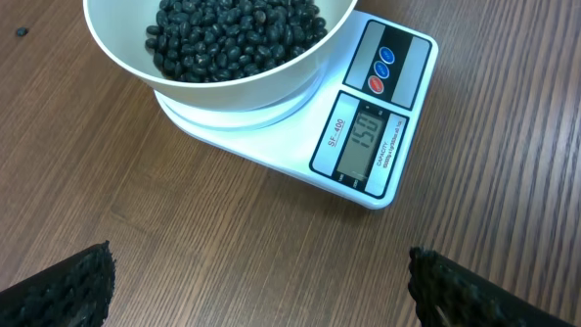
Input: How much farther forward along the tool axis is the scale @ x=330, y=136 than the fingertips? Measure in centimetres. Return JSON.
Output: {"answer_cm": 14.1}
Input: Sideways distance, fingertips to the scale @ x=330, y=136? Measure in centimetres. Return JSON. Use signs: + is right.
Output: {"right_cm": 4.5}
